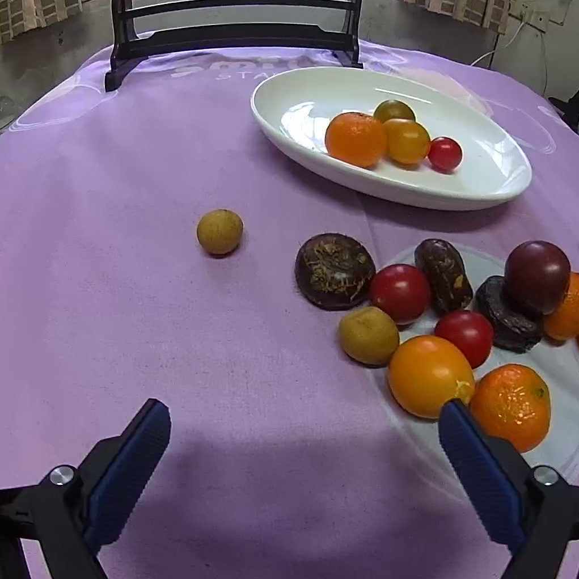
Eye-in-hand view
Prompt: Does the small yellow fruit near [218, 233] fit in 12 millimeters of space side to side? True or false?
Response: False

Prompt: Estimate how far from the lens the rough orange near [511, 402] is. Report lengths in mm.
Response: Approx. 125 millimeters

